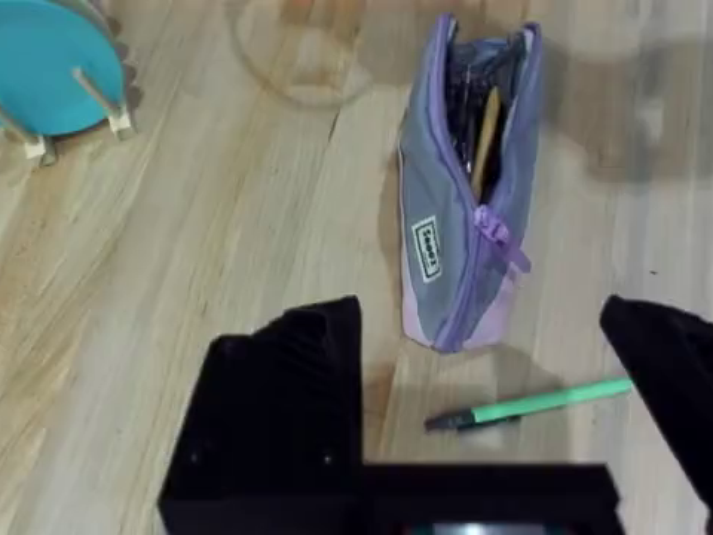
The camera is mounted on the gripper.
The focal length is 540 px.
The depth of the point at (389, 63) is 0.455 m.
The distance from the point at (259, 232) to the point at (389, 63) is 0.182 m.
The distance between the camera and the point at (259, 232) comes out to 0.417 m.
